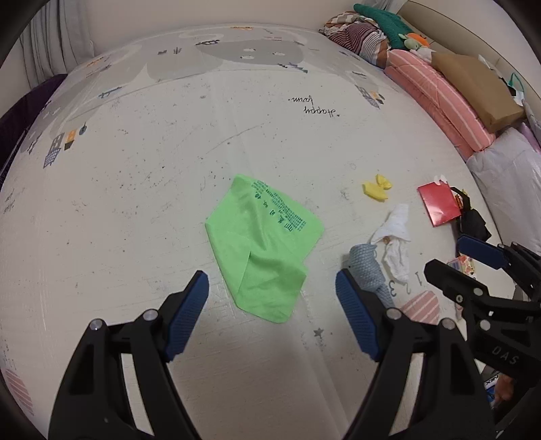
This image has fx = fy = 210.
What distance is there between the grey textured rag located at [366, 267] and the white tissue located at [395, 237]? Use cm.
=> Somewhere around 8.7 centimeters.
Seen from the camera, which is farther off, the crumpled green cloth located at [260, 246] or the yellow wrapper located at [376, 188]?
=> The yellow wrapper is further away.
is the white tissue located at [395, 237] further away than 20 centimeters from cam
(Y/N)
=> Y
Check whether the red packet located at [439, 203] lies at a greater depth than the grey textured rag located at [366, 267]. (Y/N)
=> Y
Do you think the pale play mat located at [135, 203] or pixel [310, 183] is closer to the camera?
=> the pale play mat located at [135, 203]
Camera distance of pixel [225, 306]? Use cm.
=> It's roughly 20.9 centimeters from the lens.
